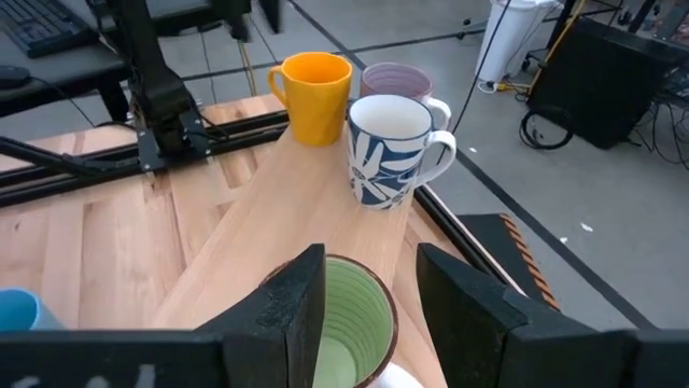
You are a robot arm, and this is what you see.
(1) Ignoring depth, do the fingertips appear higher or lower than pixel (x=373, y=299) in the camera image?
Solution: In the camera image, the fingertips appear higher than pixel (x=373, y=299).
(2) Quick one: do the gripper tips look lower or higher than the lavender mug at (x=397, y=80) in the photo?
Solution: In the photo, the gripper tips appear lower than the lavender mug at (x=397, y=80).
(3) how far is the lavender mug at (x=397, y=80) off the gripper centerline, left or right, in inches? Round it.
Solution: Looks like 2 in to the right.
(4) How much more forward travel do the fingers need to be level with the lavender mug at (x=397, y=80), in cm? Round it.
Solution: Approx. 35 cm.
